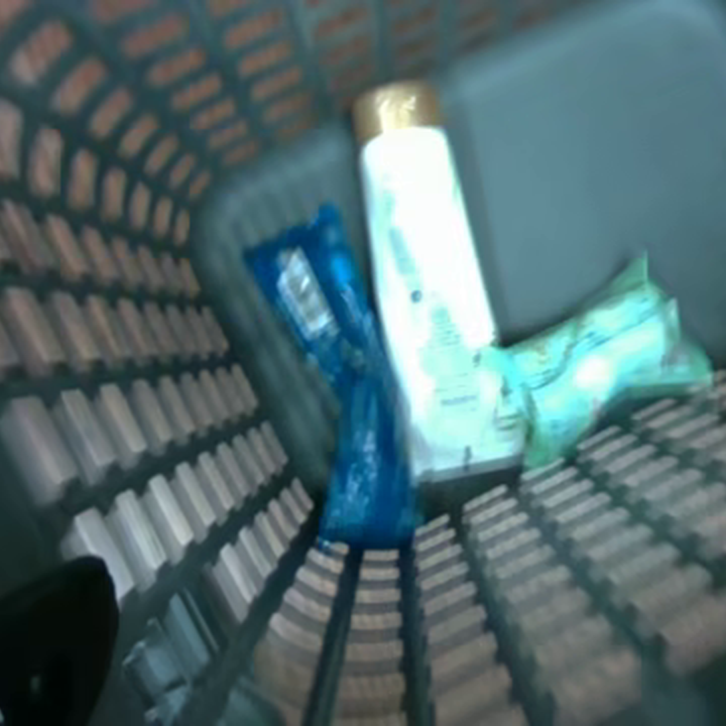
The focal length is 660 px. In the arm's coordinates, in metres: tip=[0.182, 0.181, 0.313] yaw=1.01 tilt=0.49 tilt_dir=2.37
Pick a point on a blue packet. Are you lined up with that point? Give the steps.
Blue packet: at (307, 275)
Where the gripper would land: (394, 438)
Gap right in the image ≈ -0.048 m
Gap up in the image ≈ 0.087 m
Image right, in the arm's axes = (cos(yaw), sin(yaw)) = (cos(1.01), sin(1.01)) = (0.532, 0.847)
Image up, in the arm's axes = (-sin(yaw), cos(yaw)) = (-0.847, 0.532)
Move = gap right × image right + gap up × image up = -0.048 × (0.532, 0.847) + 0.087 × (-0.847, 0.532) = (-0.099, 0.006) m
Target = tip + move = (0.182, 0.181) + (-0.099, 0.006) = (0.083, 0.187) m
Distance to move = √((-0.099)² + 0.006²) = 0.099 m
Lined up (within 0.02 m)? 0.099 ≥ 0.02, so no
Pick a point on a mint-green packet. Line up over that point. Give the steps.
Mint-green packet: at (616, 355)
Where the gripper would land: (394, 438)
Gap right in the image ≈ 0.116 m
Gap up in the image ≈ 0.045 m
Image right, in the arm's axes = (cos(yaw), sin(yaw)) = (cos(1.01), sin(1.01)) = (0.532, 0.847)
Image up, in the arm's axes = (-sin(yaw), cos(yaw)) = (-0.847, 0.532)
Move = gap right × image right + gap up × image up = 0.116 × (0.532, 0.847) + 0.045 × (-0.847, 0.532) = (0.024, 0.122) m
Target = tip + move = (0.182, 0.181) + (0.024, 0.122) = (0.206, 0.303) m
Distance to move = √(0.024² + 0.122²) = 0.124 m
Lined up before moving (within 0.02 m)? 0.124 ≥ 0.02, so no
